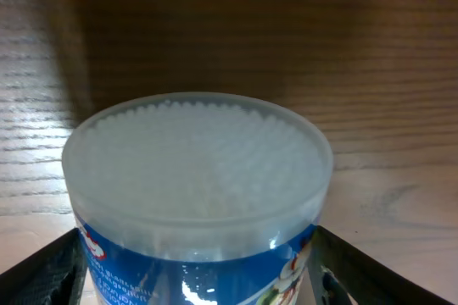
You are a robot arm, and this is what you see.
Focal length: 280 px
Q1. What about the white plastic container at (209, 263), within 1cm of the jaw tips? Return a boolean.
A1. false

